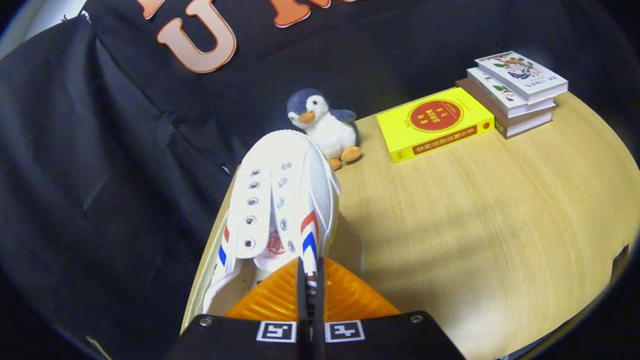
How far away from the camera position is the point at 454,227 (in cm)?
34.8

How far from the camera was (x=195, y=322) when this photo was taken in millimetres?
64

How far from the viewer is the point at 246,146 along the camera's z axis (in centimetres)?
103.8

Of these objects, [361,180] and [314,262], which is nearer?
[314,262]

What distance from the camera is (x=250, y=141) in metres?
1.01

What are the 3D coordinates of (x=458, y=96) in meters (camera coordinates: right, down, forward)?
(0.376, -0.247, 0.520)

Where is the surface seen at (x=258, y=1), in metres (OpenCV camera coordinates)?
(-0.182, -0.619, 0.501)

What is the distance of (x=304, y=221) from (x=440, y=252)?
0.957 ft

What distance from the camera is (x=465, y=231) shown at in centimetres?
33.2

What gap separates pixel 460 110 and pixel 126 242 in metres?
1.20

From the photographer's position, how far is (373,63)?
2.165 feet

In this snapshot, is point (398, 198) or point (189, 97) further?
point (189, 97)

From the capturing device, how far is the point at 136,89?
0.73m

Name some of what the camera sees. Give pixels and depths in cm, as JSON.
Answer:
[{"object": "penguin", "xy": [322, 128], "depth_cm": 55.4}]

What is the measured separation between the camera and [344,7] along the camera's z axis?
0.51m

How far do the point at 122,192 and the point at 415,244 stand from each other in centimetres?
100.3

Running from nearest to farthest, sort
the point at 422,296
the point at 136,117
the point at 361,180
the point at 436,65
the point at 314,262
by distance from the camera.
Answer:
the point at 314,262 → the point at 422,296 → the point at 361,180 → the point at 436,65 → the point at 136,117

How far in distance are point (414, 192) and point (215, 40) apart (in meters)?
0.81
